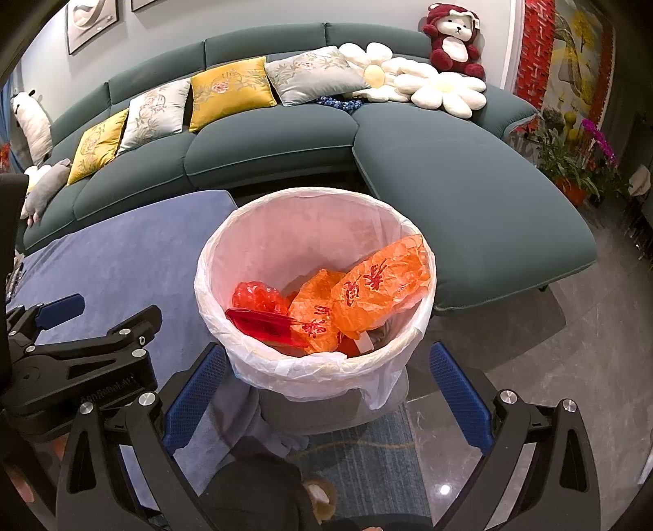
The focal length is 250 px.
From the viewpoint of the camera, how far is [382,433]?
56.3cm

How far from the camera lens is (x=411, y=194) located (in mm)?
569

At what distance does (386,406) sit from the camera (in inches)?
15.43

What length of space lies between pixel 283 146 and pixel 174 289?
2.372 ft

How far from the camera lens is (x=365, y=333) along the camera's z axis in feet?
1.05

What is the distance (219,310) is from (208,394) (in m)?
0.12

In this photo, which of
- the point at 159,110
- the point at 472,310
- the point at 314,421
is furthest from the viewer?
the point at 159,110

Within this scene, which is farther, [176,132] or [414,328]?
[176,132]

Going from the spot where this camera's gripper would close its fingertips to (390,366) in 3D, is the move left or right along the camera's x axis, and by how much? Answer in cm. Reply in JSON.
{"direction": "right", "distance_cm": 5.6}

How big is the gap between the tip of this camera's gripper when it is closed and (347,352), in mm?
198

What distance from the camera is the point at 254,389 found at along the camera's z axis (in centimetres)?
35.7

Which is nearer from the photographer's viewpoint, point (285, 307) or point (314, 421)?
point (285, 307)

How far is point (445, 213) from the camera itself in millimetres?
512

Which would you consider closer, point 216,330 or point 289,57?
point 216,330

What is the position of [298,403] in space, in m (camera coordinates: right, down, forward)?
(-0.049, 0.208, 0.368)

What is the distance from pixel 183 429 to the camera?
6.9 centimetres

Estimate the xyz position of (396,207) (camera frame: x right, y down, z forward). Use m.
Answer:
(0.168, -0.163, 0.595)

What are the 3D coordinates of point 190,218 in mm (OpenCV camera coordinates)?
(-269, -109, 436)

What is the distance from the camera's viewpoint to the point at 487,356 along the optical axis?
2.231 feet

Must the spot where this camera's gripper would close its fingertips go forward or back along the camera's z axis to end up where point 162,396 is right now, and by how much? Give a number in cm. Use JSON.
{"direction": "back", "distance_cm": 5.9}

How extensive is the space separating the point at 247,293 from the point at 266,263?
0.267ft

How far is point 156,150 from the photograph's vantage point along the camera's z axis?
0.83 meters

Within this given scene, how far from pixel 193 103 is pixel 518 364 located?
72.57 inches

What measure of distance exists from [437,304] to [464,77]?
1392 mm

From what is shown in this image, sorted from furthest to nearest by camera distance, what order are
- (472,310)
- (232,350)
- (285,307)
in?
1. (472,310)
2. (285,307)
3. (232,350)

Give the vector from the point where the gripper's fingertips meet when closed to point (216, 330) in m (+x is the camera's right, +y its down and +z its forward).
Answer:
(-0.093, 0.009, 0.061)

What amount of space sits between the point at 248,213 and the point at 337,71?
42.46 inches
